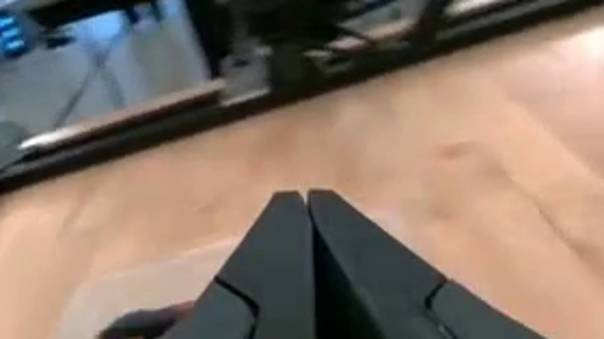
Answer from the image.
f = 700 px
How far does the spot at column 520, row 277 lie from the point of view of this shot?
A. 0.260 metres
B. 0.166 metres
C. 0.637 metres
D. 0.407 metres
D
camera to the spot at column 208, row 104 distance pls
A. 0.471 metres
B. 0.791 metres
B
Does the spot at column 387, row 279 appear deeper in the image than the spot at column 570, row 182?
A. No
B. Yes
A
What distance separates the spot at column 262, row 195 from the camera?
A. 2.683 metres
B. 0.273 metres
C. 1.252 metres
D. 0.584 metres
D
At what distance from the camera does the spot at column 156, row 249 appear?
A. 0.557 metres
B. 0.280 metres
A
